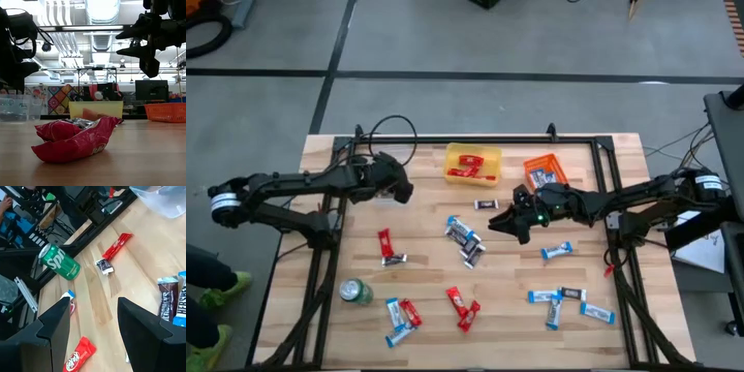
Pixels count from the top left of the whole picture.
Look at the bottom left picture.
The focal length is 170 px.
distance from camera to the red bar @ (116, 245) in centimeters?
About 43.3 cm.
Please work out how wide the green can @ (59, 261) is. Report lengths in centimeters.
About 6.2 cm.
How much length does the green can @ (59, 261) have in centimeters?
About 13.1 cm.
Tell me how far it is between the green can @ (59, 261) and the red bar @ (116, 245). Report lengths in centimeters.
About 16.4 cm.
